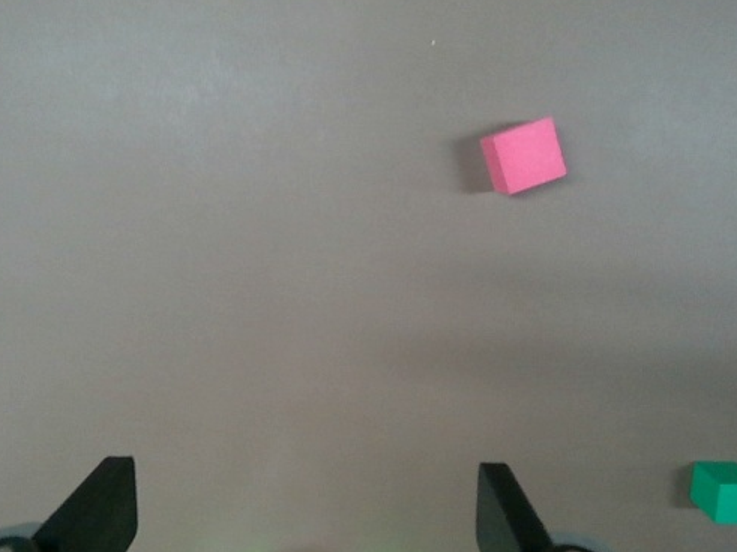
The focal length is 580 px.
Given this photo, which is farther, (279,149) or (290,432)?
(290,432)

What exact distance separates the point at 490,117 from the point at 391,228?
0.518 ft

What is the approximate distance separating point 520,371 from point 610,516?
0.224 meters

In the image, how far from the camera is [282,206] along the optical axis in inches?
25.10

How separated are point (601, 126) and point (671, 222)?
0.438 ft

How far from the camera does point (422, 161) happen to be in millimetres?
631

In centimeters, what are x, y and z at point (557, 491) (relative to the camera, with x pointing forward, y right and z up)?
(71.3, 22.9, -26.1)

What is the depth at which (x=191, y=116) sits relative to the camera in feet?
2.022

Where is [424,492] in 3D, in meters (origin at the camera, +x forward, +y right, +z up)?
(0.710, 0.067, -0.264)

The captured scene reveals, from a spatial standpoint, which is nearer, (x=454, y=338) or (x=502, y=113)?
(x=502, y=113)

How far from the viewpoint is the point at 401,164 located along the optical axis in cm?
63.1

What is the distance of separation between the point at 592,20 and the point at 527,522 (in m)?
0.611

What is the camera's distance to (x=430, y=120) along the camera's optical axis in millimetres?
622

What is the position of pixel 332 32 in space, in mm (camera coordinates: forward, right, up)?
(602, -38, 254)

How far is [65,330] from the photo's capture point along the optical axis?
0.661 meters

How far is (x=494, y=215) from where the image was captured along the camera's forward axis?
644 mm

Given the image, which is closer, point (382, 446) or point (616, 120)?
point (616, 120)

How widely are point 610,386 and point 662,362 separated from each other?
0.065 metres

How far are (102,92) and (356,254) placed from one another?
0.324 meters

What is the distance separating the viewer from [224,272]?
65.1cm

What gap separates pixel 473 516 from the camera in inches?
28.27
